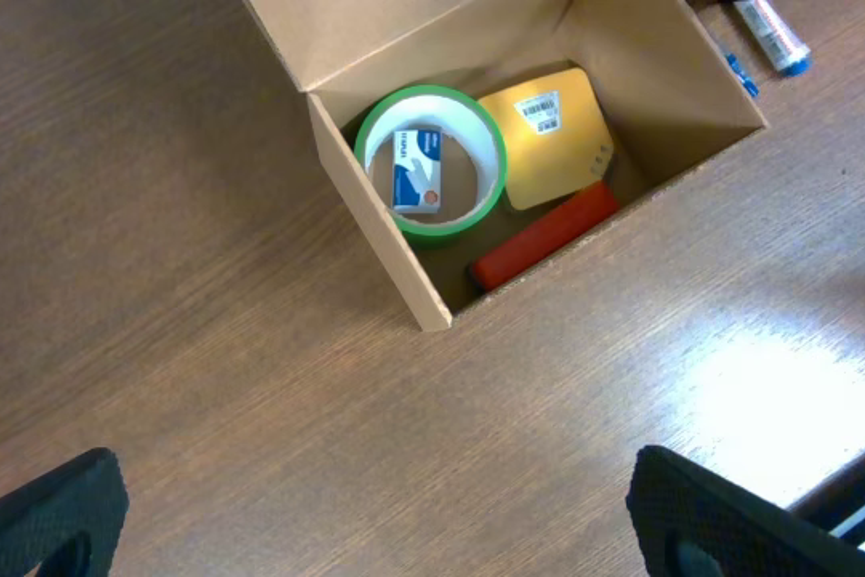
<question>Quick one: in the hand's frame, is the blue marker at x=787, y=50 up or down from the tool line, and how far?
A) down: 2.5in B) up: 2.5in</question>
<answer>B</answer>
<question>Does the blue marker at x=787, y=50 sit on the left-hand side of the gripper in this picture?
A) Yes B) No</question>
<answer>B</answer>
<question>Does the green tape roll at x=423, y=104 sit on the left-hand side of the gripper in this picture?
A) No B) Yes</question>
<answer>A</answer>
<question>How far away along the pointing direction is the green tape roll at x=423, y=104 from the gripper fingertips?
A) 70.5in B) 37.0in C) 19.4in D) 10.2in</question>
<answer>D</answer>
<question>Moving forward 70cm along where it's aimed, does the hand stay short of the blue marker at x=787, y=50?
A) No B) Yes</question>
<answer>A</answer>
